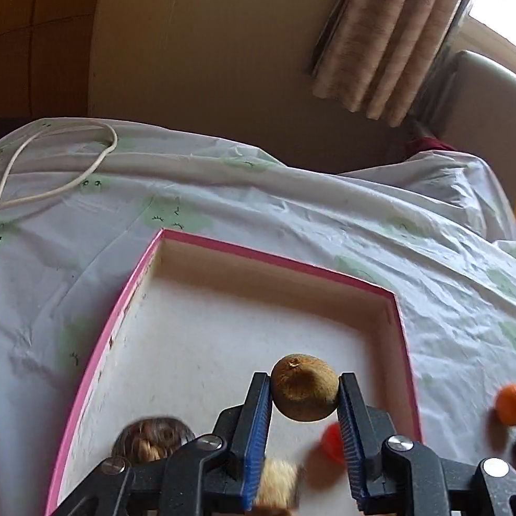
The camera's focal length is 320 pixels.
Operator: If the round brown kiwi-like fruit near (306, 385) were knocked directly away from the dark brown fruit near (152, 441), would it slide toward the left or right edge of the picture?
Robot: right
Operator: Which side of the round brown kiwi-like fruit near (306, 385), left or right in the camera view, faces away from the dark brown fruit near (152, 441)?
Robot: right
